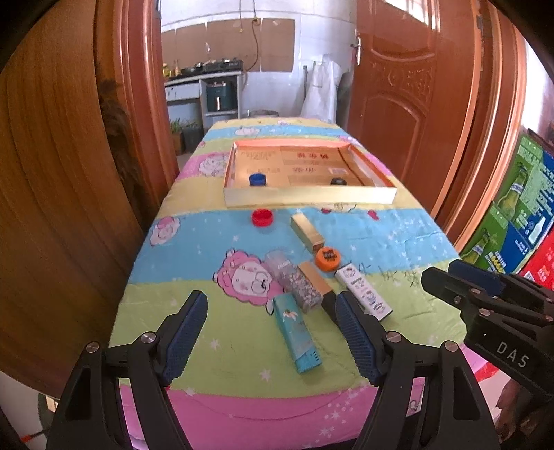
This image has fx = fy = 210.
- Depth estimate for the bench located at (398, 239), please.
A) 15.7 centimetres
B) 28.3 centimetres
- B
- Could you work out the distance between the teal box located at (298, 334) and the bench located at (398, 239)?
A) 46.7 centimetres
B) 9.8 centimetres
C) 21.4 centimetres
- C
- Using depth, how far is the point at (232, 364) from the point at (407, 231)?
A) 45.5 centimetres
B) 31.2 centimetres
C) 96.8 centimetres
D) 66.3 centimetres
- B
